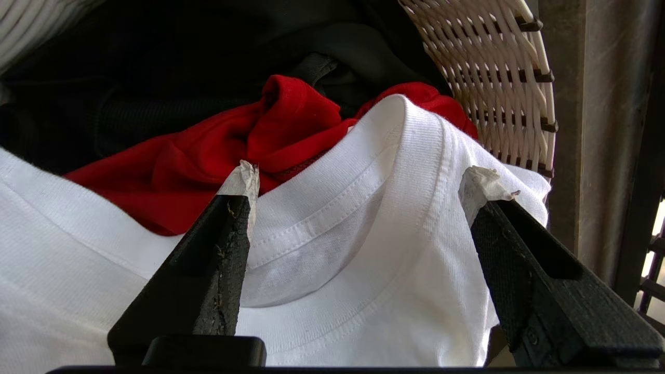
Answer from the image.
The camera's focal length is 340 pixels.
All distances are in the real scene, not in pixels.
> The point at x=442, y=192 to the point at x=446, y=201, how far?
0.4 cm
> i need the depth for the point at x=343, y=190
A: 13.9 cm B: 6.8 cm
A
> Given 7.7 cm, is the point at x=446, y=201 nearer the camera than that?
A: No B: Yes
A
